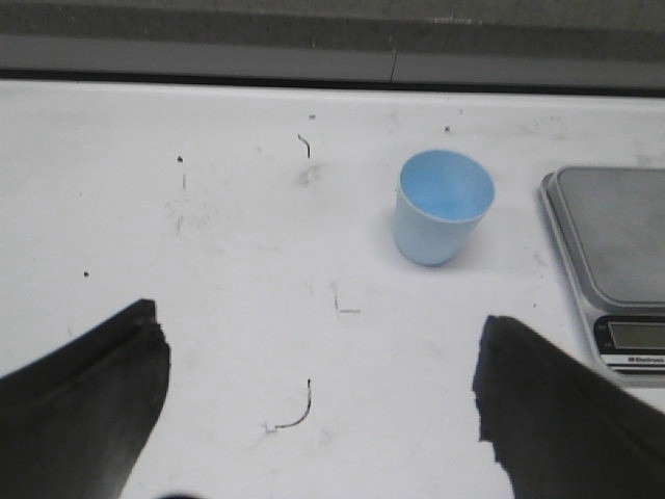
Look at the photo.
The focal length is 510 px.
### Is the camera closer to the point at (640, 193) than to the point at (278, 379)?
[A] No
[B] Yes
A

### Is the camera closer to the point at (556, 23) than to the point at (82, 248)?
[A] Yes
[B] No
B

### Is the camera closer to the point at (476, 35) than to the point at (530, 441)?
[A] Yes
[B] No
B

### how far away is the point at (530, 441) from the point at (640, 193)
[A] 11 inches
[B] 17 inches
B

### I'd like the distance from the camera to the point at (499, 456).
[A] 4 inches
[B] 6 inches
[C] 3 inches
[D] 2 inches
A

